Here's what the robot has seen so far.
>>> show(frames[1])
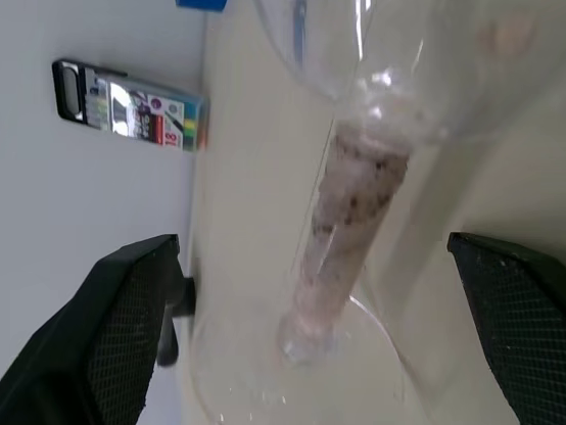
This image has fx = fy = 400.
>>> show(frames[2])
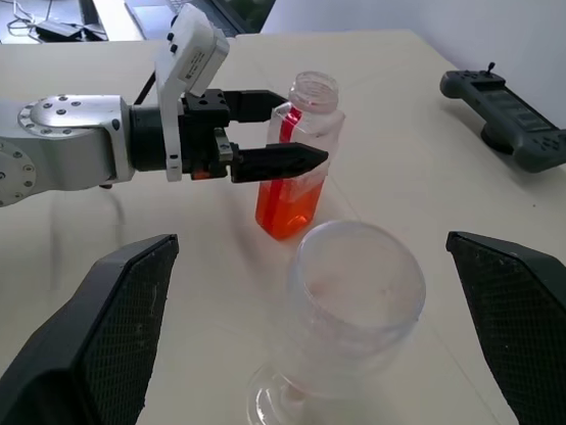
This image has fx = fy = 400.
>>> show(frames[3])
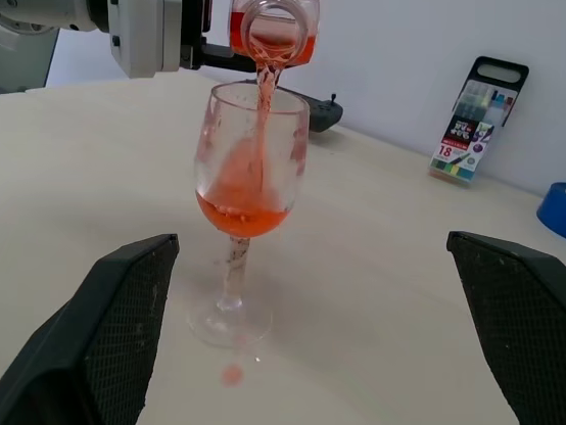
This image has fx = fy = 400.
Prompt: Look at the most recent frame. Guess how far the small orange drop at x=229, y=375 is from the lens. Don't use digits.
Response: eleven inches

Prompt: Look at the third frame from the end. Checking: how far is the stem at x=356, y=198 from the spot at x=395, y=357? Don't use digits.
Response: two inches

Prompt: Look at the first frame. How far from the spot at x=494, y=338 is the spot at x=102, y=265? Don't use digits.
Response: three inches

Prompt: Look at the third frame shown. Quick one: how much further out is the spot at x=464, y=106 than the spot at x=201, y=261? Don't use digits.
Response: eleven inches

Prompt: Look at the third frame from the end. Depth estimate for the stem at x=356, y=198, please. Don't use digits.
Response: four inches

